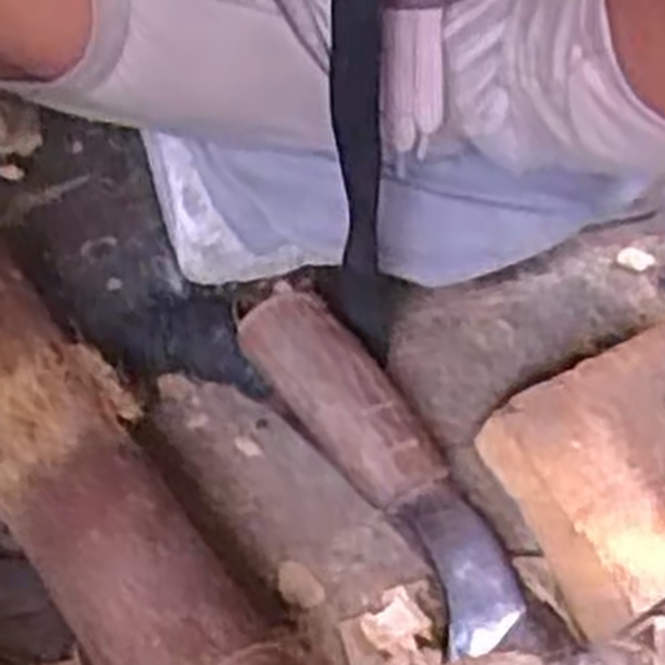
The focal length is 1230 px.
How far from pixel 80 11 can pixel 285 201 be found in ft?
0.564

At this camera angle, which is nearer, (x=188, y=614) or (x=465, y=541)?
(x=188, y=614)

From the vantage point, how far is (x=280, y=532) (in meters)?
0.590

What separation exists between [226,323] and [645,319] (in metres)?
0.239

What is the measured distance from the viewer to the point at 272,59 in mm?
516

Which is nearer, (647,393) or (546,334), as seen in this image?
(647,393)

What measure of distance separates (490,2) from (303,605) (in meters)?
0.278

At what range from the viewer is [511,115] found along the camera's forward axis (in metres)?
0.528

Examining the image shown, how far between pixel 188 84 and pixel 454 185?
170 millimetres

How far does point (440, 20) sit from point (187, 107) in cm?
11.1

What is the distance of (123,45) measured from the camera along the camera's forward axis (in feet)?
1.585

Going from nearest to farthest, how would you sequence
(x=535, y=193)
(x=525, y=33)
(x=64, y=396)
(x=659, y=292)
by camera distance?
(x=525, y=33) → (x=64, y=396) → (x=535, y=193) → (x=659, y=292)

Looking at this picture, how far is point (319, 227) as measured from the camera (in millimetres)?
615

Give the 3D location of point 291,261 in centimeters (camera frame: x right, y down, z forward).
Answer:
(-2.2, -3.8, 66.6)

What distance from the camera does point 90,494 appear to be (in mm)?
512

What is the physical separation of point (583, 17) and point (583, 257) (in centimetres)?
32.0

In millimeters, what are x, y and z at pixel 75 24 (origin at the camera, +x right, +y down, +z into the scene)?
(-97, -116, 469)

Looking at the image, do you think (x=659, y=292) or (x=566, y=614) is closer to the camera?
(x=566, y=614)

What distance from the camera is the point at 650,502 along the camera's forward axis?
0.554m

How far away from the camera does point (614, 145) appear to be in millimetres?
454

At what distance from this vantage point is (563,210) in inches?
25.10

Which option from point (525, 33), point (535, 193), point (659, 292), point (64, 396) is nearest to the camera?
point (525, 33)

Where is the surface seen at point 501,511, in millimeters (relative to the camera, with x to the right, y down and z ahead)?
(83, 88, 602)
